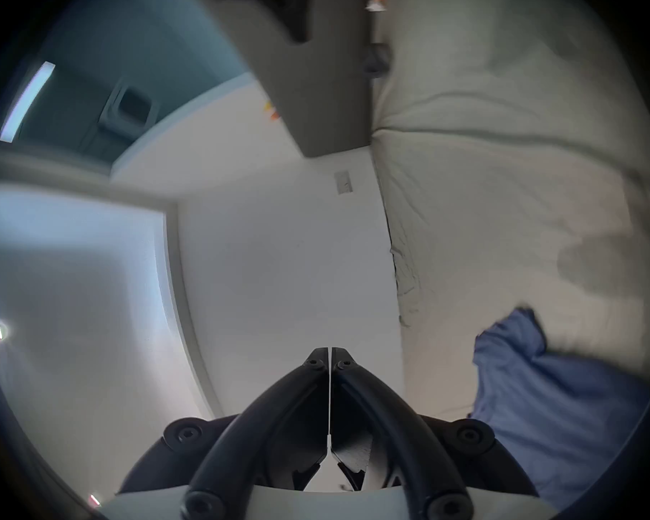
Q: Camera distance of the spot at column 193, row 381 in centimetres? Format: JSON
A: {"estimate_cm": 158}
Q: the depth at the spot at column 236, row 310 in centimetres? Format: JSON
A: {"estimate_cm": 159}
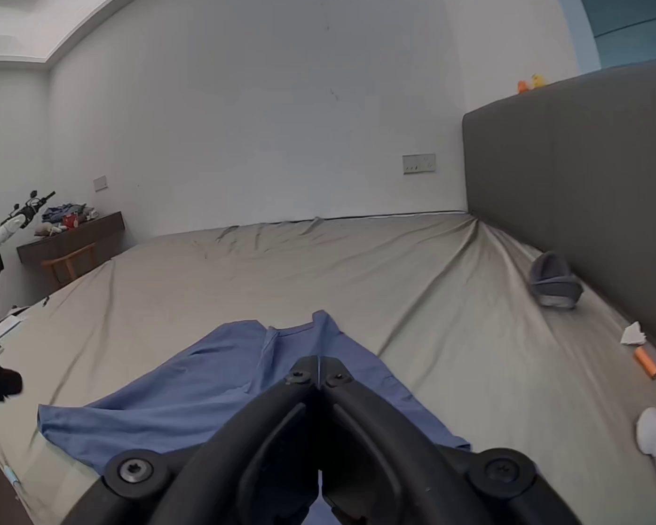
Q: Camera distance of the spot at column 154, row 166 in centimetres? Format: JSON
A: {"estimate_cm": 141}
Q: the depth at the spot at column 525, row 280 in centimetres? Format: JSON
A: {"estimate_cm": 55}
